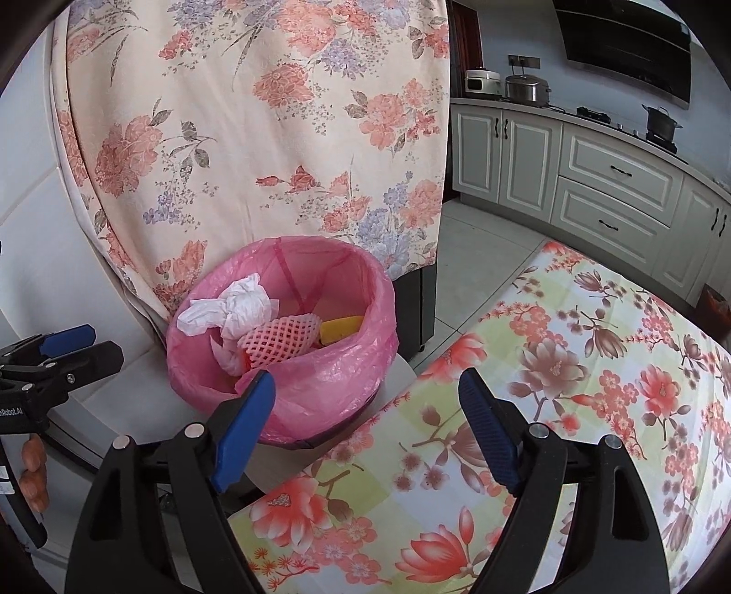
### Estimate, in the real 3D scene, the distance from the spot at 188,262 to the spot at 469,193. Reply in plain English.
Around 1.90 meters, point to point.

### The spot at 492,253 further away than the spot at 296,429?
Yep.

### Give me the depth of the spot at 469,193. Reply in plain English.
1.80 meters or so.

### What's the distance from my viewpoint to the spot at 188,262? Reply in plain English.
About 0.32 meters.

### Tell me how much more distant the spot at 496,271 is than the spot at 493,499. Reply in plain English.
Roughly 1.15 meters farther from the camera.

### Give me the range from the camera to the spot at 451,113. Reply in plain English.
Roughly 1.49 meters.

